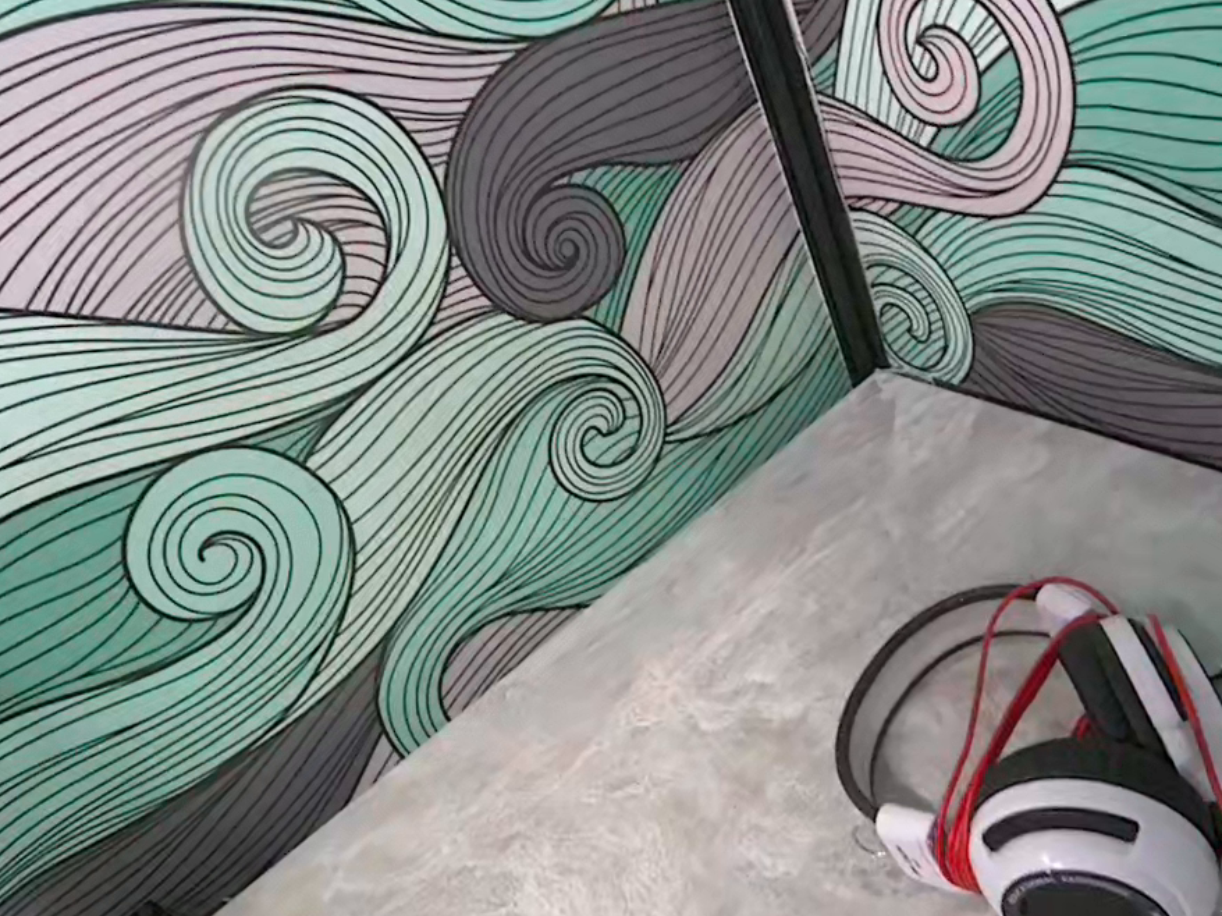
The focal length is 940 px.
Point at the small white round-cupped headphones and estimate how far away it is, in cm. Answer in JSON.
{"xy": [1084, 830], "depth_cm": 37.4}
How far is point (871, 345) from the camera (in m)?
0.889
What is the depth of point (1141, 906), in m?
0.369
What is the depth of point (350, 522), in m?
0.707
